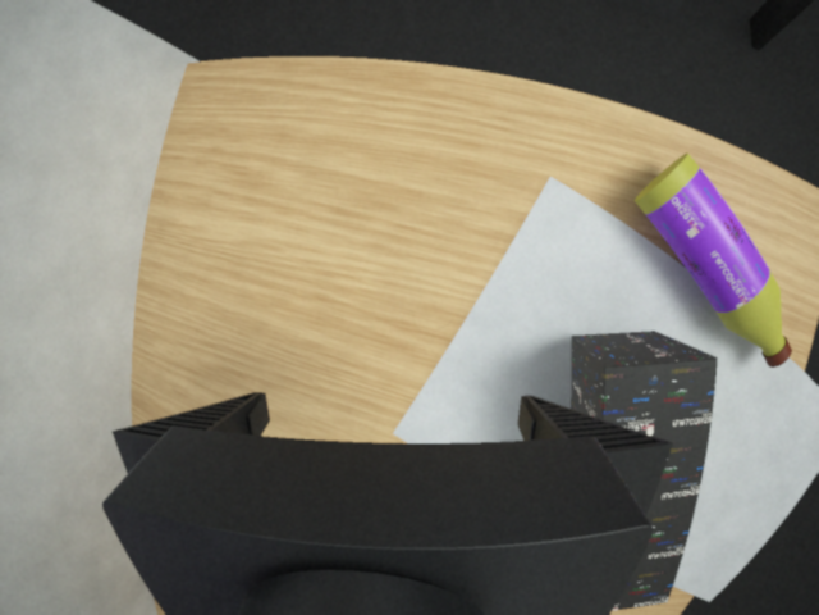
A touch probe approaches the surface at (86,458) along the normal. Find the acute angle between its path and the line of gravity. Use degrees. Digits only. 90
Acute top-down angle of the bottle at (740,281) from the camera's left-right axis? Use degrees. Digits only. 48
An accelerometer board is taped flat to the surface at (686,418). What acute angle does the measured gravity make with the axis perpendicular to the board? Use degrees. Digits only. 0
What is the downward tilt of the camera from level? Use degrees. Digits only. 76
